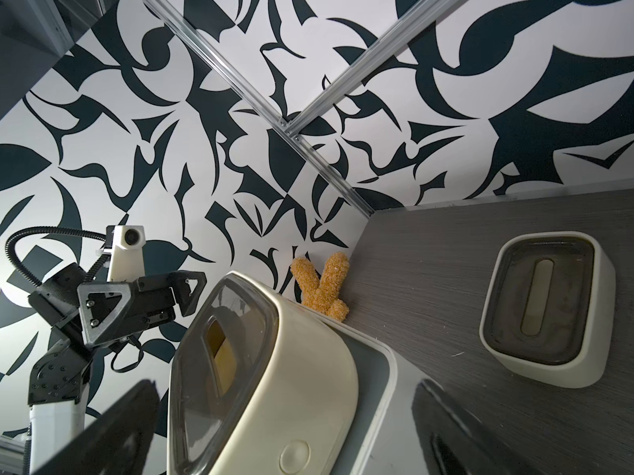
Relative to my fingertips, how far to the side is the dark lid near (534, 325)?

33.9 centimeters right

Along the gripper's axis, how far is the dark lid near (534, 325) ahead of the jaws?

about 22.1 centimeters

